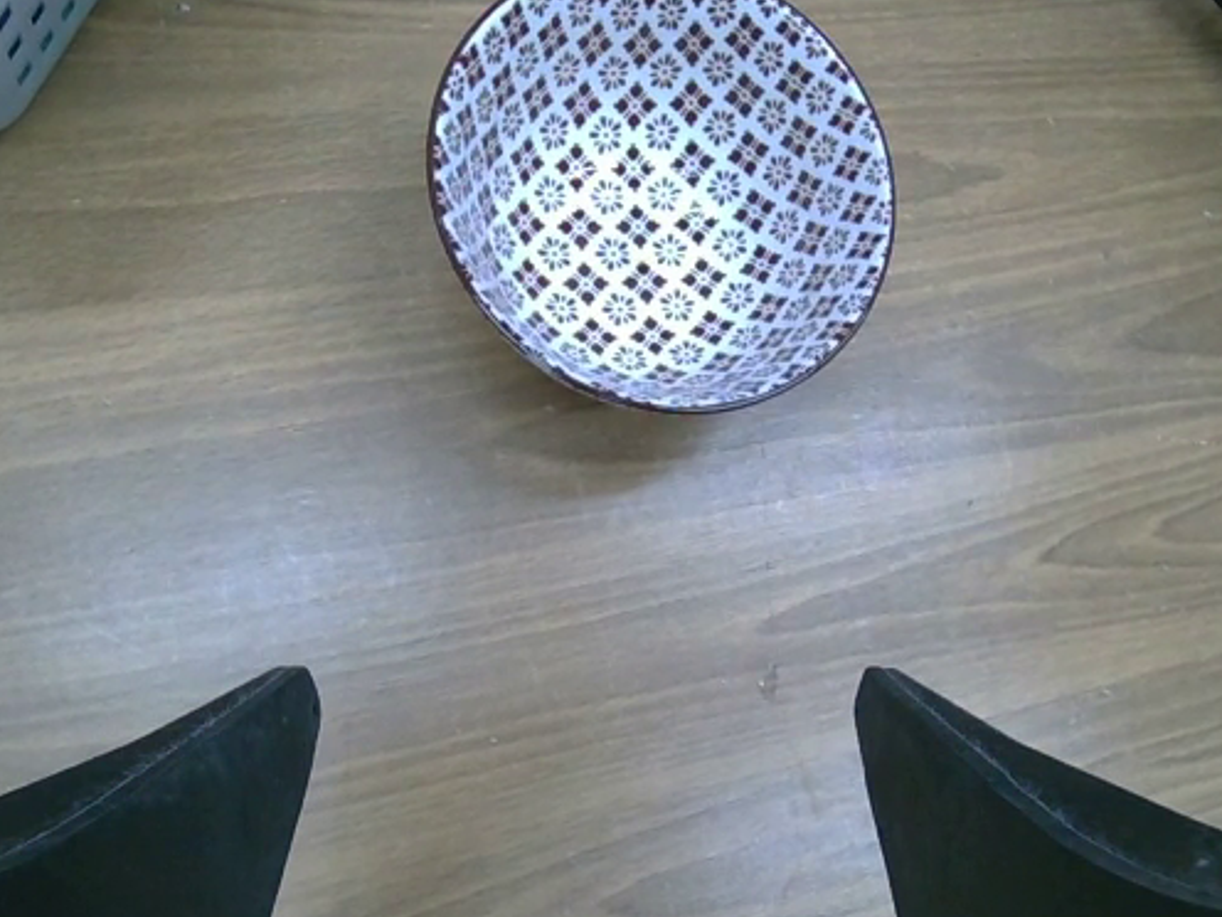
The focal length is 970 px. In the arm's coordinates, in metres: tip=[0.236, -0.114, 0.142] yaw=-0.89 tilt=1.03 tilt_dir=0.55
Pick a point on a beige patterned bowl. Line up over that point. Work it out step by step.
Beige patterned bowl: at (659, 166)
Going straight down, the gripper lands at: (510, 700)
Gap right in the picture ≈ 0.040 m
Gap up in the picture ≈ 0.154 m
Picture right, in the arm's axes = (cos(yaw), sin(yaw)) = (cos(-0.89), sin(-0.89)) = (0.629, -0.777)
Picture up, in the arm's axes = (-sin(yaw), cos(yaw)) = (0.777, 0.629)
Move = gap right × picture right + gap up × picture up = 0.040 × (0.629, -0.777) + 0.154 × (0.777, 0.629) = (0.145, 0.066) m
Target = tip + move = (0.236, -0.114) + (0.145, 0.066) = (0.381, -0.048) m
Length of the move = √(0.145² + 0.066²) = 0.159 m
Lined up before the move (within 0.02 m)? 0.159 ≥ 0.02, so no
